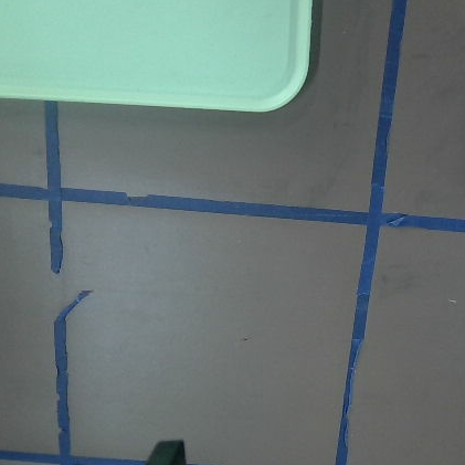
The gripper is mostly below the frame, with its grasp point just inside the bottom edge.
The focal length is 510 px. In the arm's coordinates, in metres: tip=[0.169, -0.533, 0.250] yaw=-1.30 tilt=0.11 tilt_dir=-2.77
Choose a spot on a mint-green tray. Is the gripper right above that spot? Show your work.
Mint-green tray: at (225, 53)
Going straight down, the gripper lands at: (314, 271)
Offset right in the picture ≈ -0.059 m
Offset up in the picture ≈ 0.162 m
Picture right, in the arm's axes = (cos(yaw), sin(yaw)) = (cos(-1.30), sin(-1.30)) = (0.267, -0.964)
Picture up, in the arm's axes = (-sin(yaw), cos(yaw)) = (0.964, 0.267)
Move = offset right × picture right + offset up × picture up = -0.059 × (0.267, -0.964) + 0.162 × (0.964, 0.267) = (0.140, 0.100) m
Goal = tip + move = (0.169, -0.533) + (0.140, 0.100) = (0.309, -0.433) m
Length of the move = √(0.140² + 0.100²) = 0.172 m
Lined up (within 0.02 m)? 0.172 ≥ 0.02, so no
